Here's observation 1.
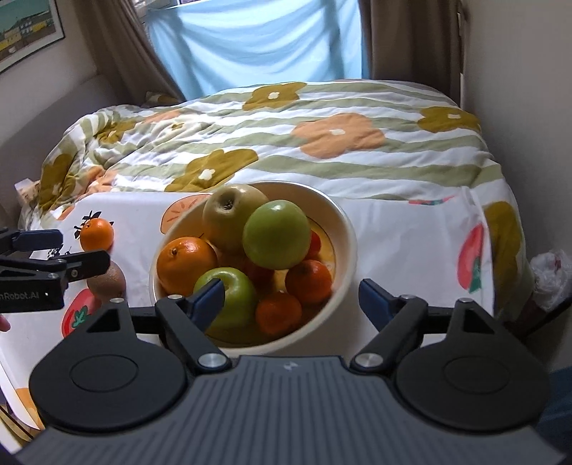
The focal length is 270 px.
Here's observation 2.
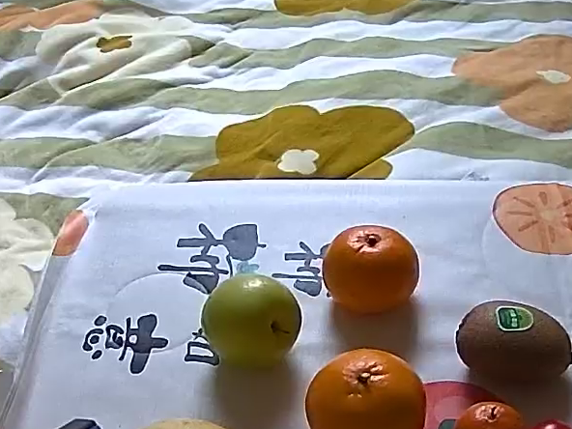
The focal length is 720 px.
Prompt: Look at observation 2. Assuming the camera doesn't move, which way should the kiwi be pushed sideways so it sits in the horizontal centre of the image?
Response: left

